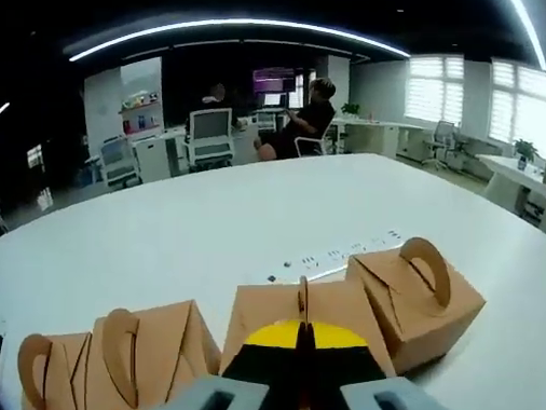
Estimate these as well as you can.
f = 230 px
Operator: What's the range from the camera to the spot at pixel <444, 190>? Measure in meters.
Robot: Around 0.551 meters.
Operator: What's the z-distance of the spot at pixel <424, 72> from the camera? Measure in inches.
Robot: Around 138.4 inches.
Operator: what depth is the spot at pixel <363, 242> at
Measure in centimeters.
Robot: Around 34.9 centimeters.
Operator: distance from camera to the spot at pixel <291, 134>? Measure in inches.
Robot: Around 84.4 inches.
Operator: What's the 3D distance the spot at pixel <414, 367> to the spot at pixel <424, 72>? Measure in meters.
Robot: Around 5.501 meters.
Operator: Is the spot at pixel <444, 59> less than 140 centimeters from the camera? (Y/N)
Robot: N.
